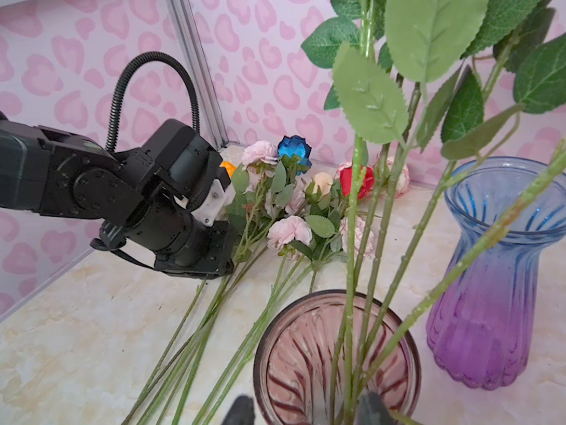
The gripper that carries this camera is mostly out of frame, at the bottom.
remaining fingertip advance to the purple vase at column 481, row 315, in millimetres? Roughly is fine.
186 millimetres
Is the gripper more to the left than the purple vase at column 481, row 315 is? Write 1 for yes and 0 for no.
1
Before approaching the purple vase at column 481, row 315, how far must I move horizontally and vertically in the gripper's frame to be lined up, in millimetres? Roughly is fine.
right: 168 millimetres and down: 136 millimetres
